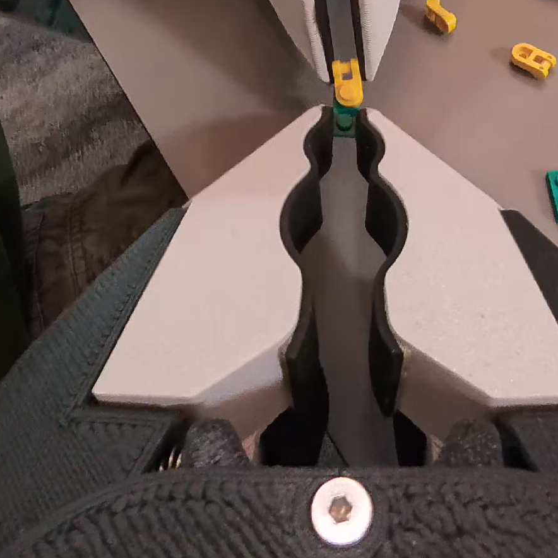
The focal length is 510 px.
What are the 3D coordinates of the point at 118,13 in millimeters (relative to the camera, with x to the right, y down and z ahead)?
(-67, -113, 204)

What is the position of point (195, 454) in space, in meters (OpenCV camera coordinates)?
(-0.009, 0.018, 0.066)

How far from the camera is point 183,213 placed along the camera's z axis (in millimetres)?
98

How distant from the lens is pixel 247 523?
0.188 feet

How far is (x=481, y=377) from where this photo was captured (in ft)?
0.224

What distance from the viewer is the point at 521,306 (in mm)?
75

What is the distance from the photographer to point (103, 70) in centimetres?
112.8

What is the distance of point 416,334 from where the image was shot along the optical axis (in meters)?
0.074

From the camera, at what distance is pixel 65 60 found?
3.801ft

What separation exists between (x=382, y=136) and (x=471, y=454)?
0.072 m

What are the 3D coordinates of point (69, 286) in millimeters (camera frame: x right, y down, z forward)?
(-95, -2, 262)

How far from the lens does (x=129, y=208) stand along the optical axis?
0.851ft

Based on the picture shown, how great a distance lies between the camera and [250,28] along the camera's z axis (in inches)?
7.37
